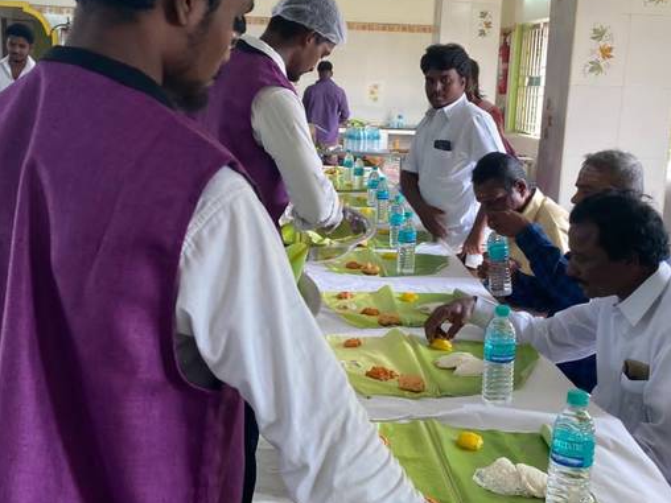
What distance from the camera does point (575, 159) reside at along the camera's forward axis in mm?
4633

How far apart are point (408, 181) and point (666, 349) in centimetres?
305

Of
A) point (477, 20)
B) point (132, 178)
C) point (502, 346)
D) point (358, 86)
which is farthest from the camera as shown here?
point (358, 86)

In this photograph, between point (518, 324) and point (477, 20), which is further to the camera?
point (477, 20)

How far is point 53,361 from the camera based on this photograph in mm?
887

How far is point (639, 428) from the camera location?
2022 millimetres

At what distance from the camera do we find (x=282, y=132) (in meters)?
2.57

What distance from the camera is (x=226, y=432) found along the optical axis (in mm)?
946

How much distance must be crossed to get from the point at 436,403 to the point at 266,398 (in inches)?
50.0

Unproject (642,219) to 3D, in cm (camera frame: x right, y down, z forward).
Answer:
(71, -7, 212)

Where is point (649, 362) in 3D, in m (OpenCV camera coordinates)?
(0.73, 0.26, 2.11)

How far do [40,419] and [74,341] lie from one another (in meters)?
0.09

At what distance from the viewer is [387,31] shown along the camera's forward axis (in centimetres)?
1113

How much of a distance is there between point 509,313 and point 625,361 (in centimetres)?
37

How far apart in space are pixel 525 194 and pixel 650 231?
4.59ft

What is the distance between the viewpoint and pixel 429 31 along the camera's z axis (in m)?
11.2

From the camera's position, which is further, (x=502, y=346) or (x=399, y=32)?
(x=399, y=32)

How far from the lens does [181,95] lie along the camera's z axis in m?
1.01

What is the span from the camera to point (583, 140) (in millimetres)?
4634

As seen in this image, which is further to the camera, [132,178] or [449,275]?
[449,275]

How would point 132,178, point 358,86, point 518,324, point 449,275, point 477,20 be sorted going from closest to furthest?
point 132,178 < point 518,324 < point 449,275 < point 477,20 < point 358,86

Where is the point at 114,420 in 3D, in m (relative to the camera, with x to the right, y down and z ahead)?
(-0.21, 0.16, 0.87)

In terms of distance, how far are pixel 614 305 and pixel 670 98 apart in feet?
9.11
